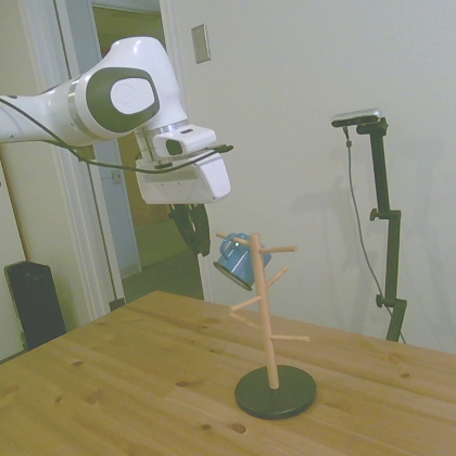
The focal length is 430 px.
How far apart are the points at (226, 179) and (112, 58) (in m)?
0.229
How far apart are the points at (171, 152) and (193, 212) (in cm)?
10.8
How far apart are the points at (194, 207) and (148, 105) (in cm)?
17.6
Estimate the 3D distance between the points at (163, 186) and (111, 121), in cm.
16.9
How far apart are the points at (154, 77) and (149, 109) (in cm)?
5.8
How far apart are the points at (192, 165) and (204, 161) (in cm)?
2.3
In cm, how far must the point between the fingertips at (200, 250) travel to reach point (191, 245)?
1.7
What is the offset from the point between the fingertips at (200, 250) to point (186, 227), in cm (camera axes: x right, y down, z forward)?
-2.3, -3.9, -1.4
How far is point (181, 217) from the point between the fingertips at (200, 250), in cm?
6.6
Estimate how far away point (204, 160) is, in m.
0.618
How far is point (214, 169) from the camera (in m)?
0.625
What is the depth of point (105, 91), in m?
0.547
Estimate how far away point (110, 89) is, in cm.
54.8
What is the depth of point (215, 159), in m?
0.629
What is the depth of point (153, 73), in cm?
61.1
